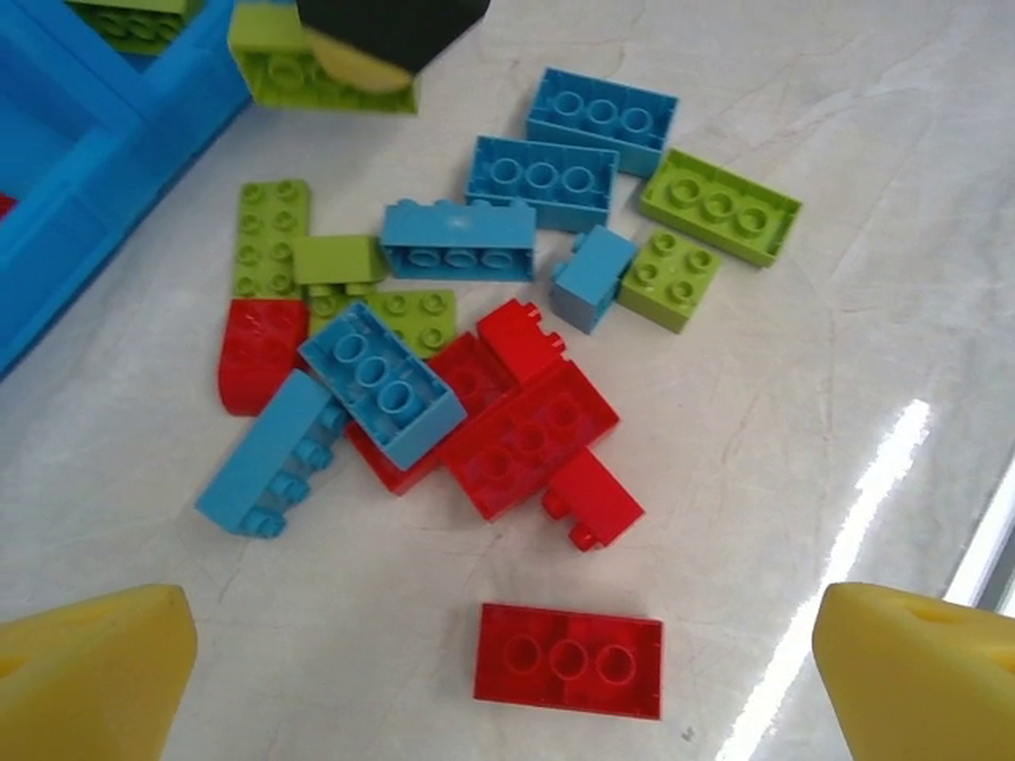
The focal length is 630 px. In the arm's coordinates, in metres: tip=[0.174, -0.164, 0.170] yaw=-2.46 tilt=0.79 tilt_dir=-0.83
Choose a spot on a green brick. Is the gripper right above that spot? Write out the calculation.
Green brick: at (692, 197)
Spot straight below the gripper: (522, 607)
Gap right in the image ≈ 0.081 m
Gap up in the image ≈ 0.174 m
Image right, in the arm's axes = (cos(yaw), sin(yaw)) = (cos(-2.46), sin(-2.46)) = (-0.777, -0.630)
Image up, in the arm's axes = (-sin(yaw), cos(yaw)) = (0.630, -0.777)
Move = gap right × image right + gap up × image up = 0.081 × (-0.777, -0.630) + 0.174 × (0.630, -0.777) = (0.047, -0.186) m
New position = tip + move = (0.174, -0.164) + (0.047, -0.186) = (0.221, -0.350) m
Distance to move = √(0.047² + (-0.186)²) = 0.192 m
Lined up (within 0.02 m)? 0.192 ≥ 0.02, so no
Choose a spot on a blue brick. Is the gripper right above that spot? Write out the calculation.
Blue brick: at (389, 389)
Spot straight below the gripper: (522, 607)
Gap right in the image ≈ -0.046 m
Gap up in the image ≈ 0.076 m
Image right, in the arm's axes = (cos(yaw), sin(yaw)) = (cos(-2.46), sin(-2.46)) = (-0.777, -0.630)
Image up, in the arm's axes = (-sin(yaw), cos(yaw)) = (0.630, -0.777)
Move = gap right × image right + gap up × image up = -0.046 × (-0.777, -0.630) + 0.076 × (0.630, -0.777) = (0.084, -0.030) m
New position = tip + move = (0.174, -0.164) + (0.084, -0.030) = (0.258, -0.194) m
Distance to move = √(0.084² + (-0.030)²) = 0.089 m
Lined up (within 0.02 m)? 0.089 ≥ 0.02, so no
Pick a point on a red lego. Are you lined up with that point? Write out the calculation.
Red lego: at (544, 658)
Spot straight below the gripper: (522, 607)
Gap right in the image ≈ 0.008 m
Gap up in the image ≈ -0.017 m
Image right, in the arm's axes = (cos(yaw), sin(yaw)) = (cos(-2.46), sin(-2.46)) = (-0.777, -0.630)
Image up, in the arm's axes = (-sin(yaw), cos(yaw)) = (0.630, -0.777)
Move = gap right × image right + gap up × image up = 0.008 × (-0.777, -0.630) + (-0.017) × (0.630, -0.777) = (-0.017, 0.008) m
New position = tip + move = (0.174, -0.164) + (-0.017, 0.008) = (0.157, -0.156) m
Distance to move = √((-0.017)² + 0.008²) = 0.019 m
Lined up (within 0.02 m)? 0.019 < 0.02, so yes
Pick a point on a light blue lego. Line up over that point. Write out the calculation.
Light blue lego: at (562, 181)
Spot straight below the gripper: (522, 607)
Gap right in the image ≈ 0.021 m
Gap up in the image ≈ 0.174 m
Image right, in the arm's axes = (cos(yaw), sin(yaw)) = (cos(-2.46), sin(-2.46)) = (-0.777, -0.630)
Image up, in the arm's axes = (-sin(yaw), cos(yaw)) = (0.630, -0.777)
Move = gap right × image right + gap up × image up = 0.021 × (-0.777, -0.630) + 0.174 × (0.630, -0.777) = (0.093, -0.148) m
New position = tip + move = (0.174, -0.164) + (0.093, -0.148) = (0.267, -0.312) m
Distance to move = √(0.093² + (-0.148)²) = 0.175 m
Already lined up (within 0.02 m)? 0.175 ≥ 0.02, so no
